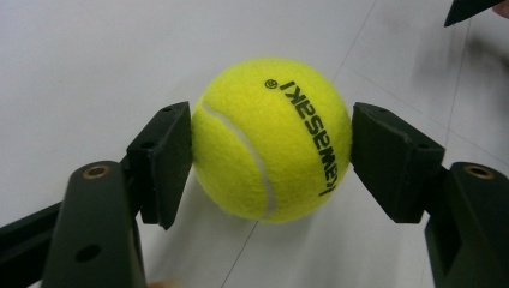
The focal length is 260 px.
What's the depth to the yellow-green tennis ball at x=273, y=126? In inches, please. 3.1 in from the camera.
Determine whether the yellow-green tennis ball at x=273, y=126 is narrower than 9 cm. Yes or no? Yes
